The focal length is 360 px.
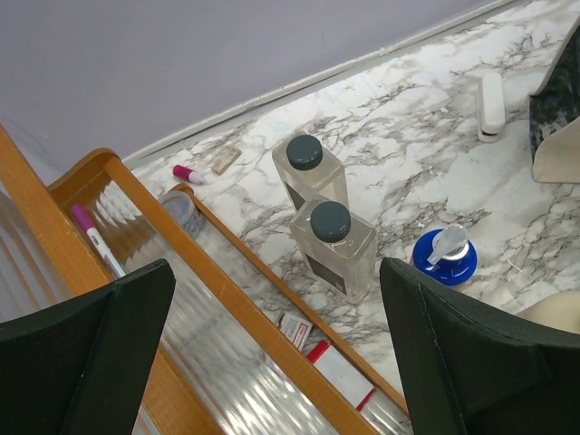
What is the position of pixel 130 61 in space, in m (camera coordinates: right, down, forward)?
(-0.238, -0.236, 0.517)

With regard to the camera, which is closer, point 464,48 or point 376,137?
point 376,137

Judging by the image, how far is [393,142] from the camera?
54.7 centimetres

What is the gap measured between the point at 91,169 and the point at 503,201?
52.2 centimetres

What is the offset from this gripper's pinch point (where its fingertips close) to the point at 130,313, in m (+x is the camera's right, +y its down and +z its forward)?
(-0.043, 0.010, -0.039)

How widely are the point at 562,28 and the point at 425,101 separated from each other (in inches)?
10.35

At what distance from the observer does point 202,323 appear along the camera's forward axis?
47.8 centimetres

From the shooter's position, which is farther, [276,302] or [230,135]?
[230,135]

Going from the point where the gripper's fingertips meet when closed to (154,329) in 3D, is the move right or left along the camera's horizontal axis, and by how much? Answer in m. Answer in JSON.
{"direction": "left", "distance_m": 0.043}

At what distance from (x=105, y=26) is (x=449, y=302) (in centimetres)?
55.0

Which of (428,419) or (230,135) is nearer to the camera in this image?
(428,419)

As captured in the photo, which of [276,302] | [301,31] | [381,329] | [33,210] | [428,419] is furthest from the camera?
[301,31]

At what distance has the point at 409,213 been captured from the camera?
1.612ft

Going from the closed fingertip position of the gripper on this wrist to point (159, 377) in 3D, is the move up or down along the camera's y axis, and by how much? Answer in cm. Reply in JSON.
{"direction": "down", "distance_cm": 5.5}

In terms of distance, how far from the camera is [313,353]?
417 mm

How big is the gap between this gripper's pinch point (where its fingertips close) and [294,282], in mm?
336

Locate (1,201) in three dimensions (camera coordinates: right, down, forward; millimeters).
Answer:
(-207, -15, 249)

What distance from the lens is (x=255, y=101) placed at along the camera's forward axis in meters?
0.642

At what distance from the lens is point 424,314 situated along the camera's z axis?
10.2 cm

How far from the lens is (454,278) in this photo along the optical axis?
1.019ft

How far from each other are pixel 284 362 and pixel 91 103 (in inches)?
19.70

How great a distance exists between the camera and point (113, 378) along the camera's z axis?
0.100 m

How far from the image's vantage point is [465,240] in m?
0.284

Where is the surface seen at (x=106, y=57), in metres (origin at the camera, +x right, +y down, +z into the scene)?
(-0.266, -0.234, 0.500)

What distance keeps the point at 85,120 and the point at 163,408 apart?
21.70 inches

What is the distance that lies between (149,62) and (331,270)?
0.417 m

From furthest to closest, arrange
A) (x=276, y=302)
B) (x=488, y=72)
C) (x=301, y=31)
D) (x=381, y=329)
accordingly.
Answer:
(x=301, y=31) > (x=488, y=72) > (x=276, y=302) > (x=381, y=329)
